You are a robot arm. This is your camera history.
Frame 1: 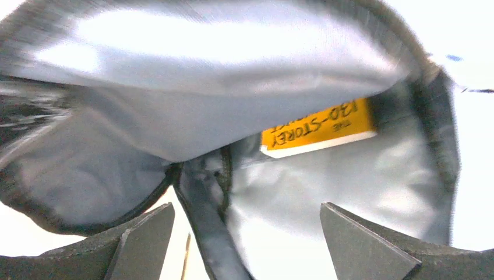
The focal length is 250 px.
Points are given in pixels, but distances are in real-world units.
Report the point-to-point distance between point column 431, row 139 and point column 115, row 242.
260 millimetres

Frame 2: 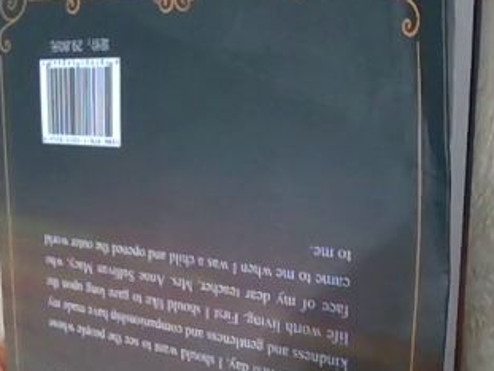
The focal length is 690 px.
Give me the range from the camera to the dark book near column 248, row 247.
171 millimetres

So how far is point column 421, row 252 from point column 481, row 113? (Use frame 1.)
228 millimetres

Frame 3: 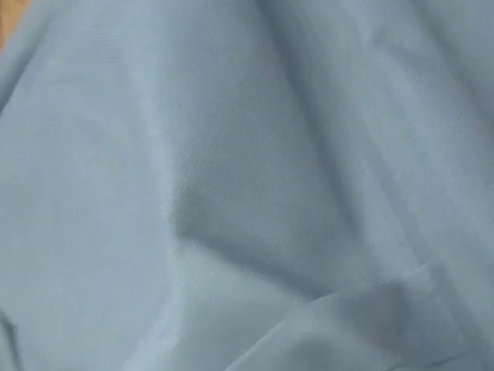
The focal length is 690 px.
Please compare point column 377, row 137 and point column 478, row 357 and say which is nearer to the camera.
point column 478, row 357

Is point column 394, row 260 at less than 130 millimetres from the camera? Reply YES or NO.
NO

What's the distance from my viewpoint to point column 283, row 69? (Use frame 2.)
161 millimetres

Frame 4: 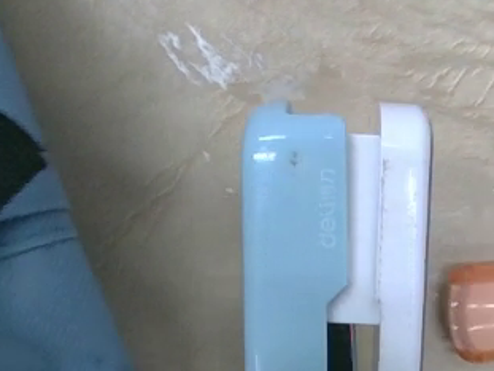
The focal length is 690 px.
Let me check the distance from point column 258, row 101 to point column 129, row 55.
41 millimetres

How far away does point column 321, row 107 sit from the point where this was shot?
206 millimetres

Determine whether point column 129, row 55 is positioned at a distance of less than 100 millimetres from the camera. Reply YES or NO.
NO

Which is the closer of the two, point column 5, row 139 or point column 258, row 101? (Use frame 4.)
point column 5, row 139

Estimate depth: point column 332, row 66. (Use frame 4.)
207 millimetres

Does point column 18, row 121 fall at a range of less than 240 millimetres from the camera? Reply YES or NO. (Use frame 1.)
YES

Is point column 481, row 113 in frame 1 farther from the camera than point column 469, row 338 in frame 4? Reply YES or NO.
YES

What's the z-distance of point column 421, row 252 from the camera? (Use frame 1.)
64 millimetres

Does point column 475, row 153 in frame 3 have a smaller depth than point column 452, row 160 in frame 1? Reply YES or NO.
YES

